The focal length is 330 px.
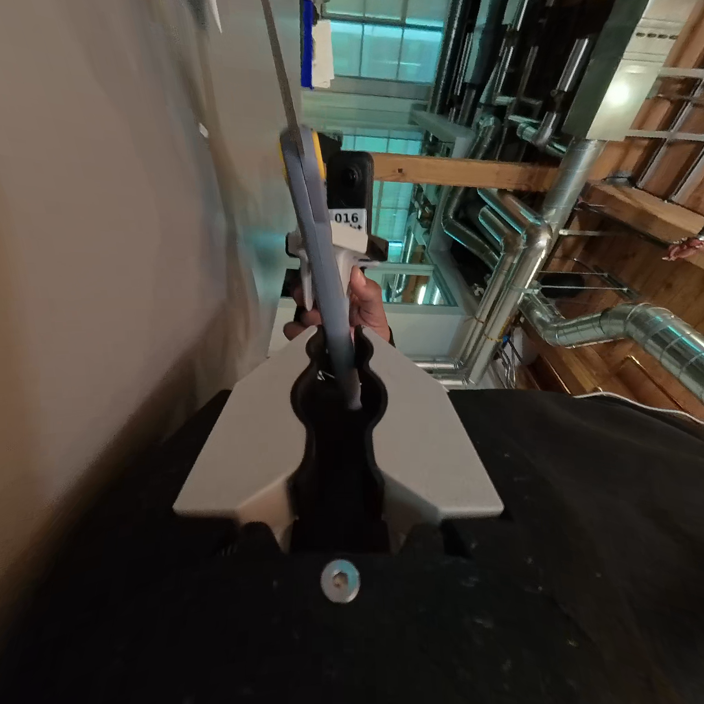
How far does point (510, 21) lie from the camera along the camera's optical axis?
3632 mm

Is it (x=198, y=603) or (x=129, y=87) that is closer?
(x=198, y=603)

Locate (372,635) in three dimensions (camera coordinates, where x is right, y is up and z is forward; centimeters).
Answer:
(0.3, -3.9, 4.4)

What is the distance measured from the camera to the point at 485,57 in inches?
167.23

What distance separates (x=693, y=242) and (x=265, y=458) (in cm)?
249.6

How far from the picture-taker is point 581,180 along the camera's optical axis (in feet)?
7.91

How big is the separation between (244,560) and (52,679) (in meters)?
0.03

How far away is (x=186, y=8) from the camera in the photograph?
118 millimetres

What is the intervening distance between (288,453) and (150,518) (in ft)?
0.09

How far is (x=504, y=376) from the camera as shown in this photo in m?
3.55

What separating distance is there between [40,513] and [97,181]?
0.07 metres

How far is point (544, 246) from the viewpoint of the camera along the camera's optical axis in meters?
2.40

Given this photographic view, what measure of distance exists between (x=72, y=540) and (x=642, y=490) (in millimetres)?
277

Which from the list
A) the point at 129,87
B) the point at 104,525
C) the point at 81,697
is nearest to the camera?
the point at 81,697

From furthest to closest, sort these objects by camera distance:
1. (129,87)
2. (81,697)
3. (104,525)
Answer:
1. (129,87)
2. (104,525)
3. (81,697)

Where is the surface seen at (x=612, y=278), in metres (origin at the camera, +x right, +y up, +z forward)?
(2.217, 0.609, 2.853)

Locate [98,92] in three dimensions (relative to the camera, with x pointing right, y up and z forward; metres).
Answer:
(-0.057, 0.058, 0.074)

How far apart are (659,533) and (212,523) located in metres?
0.24

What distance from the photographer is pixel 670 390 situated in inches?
92.55

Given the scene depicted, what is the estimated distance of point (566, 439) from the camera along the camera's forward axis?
24.0 cm

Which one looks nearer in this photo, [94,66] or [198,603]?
[198,603]

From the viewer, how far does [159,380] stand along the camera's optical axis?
104 mm
